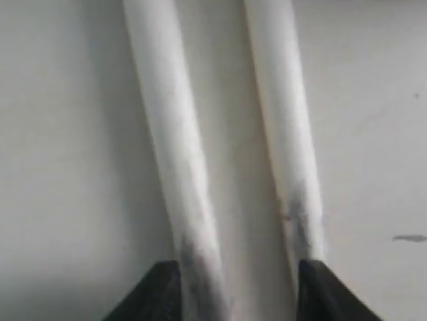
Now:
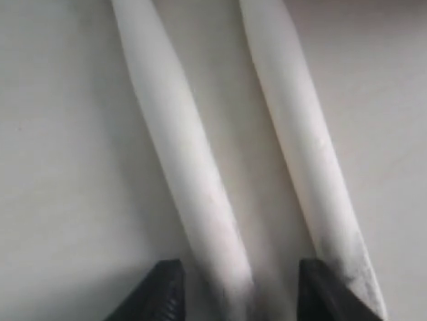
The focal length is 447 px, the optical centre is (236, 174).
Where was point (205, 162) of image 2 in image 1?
[190, 113]
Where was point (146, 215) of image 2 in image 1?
[130, 157]
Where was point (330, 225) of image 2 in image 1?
[296, 183]
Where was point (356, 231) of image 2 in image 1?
[317, 190]
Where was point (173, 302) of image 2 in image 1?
on the gripper
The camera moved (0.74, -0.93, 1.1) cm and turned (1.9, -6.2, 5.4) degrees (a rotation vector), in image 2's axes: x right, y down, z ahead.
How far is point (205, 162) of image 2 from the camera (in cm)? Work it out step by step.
Match in image 1: (190, 113)
Lens distortion: small
Corrected for the turn = (190, 113) rotated by (-1.9, 6.2, -5.4) degrees = (234, 131)
Disparity in y = 131 - 162 = -31 px
Pixels from centre = 131 - 174 = -43 px
Depth = (focal length * move down - pixels from centre * move ahead) / disparity = (447 * (-0.93) - (-43) * 1.1) / (-31) = (-415.71 - (-47.3)) / (-31) = -368.41 / (-31) = 11.9 cm
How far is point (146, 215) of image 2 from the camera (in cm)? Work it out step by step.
Match in image 1: (130, 157)
Lens distortion: small
Corrected for the turn = (130, 157) rotated by (-1.9, 6.2, -5.4) degrees = (180, 180)
Disparity in y = 180 - 215 = -35 px
Pixels from centre = 180 - 174 = 6 px
Depth = (focal length * move down - pixels from centre * move ahead) / disparity = (447 * (-0.93) - 6 * 1.1) / (-35) = (-415.71 - 6.6) / (-35) = -422.31 / (-35) = 12.1 cm
